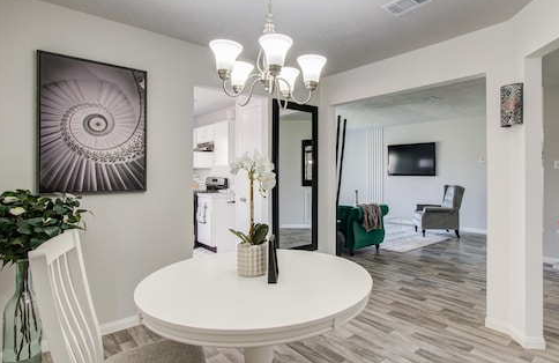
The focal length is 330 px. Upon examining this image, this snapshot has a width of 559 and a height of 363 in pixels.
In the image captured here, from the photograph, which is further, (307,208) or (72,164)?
(307,208)

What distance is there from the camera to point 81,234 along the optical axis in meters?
2.64

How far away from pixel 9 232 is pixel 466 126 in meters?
7.44

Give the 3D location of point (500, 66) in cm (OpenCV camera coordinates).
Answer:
(179, -93, 244)

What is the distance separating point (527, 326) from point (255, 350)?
207cm

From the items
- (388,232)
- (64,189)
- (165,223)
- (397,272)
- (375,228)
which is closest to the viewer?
(64,189)

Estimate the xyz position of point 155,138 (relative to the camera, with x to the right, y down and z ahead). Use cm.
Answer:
(-106, -38, 293)

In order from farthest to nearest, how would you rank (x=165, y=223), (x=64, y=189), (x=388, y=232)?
(x=388, y=232) > (x=165, y=223) > (x=64, y=189)

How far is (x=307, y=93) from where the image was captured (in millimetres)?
4042

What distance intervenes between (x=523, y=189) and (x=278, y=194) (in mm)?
2449

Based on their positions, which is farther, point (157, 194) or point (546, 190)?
point (546, 190)

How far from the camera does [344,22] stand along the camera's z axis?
100 inches

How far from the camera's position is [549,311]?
2809 millimetres

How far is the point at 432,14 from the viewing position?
2358mm

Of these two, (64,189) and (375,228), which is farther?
(375,228)

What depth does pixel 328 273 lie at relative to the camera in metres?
1.63

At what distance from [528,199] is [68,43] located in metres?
3.59

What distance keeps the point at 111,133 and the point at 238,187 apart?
6.45ft

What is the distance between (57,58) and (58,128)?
51 centimetres

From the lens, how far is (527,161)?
2.23 meters

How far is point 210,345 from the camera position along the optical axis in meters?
1.10

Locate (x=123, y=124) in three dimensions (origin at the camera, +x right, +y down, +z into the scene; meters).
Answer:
(-1.25, -0.47, 2.75)

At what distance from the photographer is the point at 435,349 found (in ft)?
7.51
